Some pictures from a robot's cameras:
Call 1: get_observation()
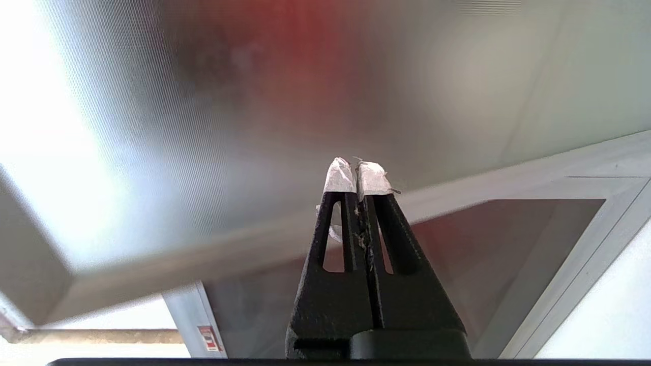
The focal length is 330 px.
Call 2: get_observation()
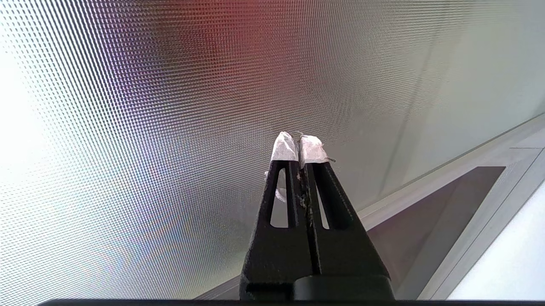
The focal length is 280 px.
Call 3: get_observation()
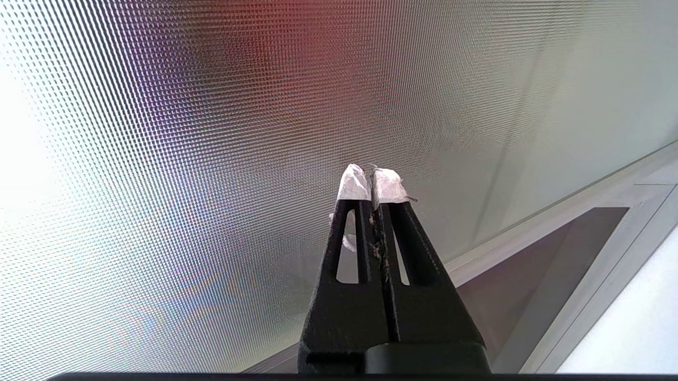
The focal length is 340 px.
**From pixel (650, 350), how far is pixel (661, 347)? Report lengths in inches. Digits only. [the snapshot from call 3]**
0.8

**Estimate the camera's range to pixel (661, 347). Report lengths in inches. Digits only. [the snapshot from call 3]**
17.7

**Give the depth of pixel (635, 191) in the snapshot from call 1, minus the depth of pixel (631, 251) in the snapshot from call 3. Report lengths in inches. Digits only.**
-2.6

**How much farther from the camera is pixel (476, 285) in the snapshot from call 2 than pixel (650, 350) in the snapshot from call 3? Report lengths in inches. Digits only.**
4.0

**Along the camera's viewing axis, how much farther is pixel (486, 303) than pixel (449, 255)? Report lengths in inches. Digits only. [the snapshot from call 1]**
3.2

